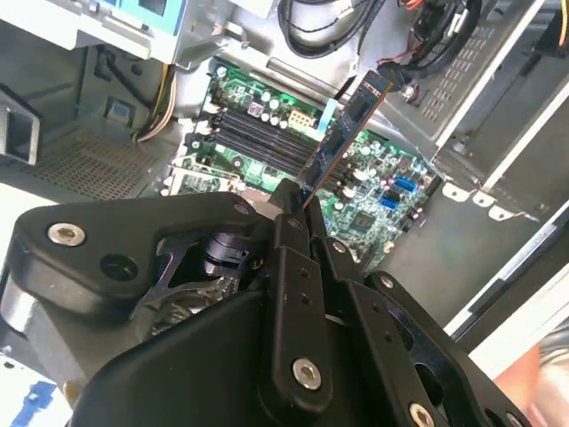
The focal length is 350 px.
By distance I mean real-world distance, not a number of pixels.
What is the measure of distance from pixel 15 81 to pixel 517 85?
0.39 m

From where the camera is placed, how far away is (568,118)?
247mm

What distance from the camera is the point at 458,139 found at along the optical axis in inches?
13.66

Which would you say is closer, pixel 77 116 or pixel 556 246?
pixel 556 246

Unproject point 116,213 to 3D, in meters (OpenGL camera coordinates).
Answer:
(-0.039, 0.000, -0.082)

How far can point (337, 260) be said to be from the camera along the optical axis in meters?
0.12

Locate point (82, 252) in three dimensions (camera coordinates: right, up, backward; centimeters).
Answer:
(-3.9, -0.8, -6.8)

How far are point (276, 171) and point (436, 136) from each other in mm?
174

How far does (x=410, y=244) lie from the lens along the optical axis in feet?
1.21

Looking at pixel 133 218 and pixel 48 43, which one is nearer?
pixel 133 218

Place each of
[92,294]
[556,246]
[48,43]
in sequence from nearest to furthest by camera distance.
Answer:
[92,294]
[556,246]
[48,43]

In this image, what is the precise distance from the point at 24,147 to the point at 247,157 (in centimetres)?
18.5

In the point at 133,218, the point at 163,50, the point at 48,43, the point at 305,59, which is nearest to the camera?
the point at 133,218

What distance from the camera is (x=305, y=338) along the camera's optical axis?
0.07m

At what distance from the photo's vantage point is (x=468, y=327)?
0.791ft

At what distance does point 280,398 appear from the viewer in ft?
0.19

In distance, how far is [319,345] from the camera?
70 mm

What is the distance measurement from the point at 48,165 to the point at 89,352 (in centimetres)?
22.3

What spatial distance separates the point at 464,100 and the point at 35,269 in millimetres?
209

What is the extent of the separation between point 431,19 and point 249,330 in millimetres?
280

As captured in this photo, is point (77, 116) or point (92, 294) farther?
point (77, 116)

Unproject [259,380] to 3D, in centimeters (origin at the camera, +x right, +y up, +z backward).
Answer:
(-0.5, -3.1, -6.4)

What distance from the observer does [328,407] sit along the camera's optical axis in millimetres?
64
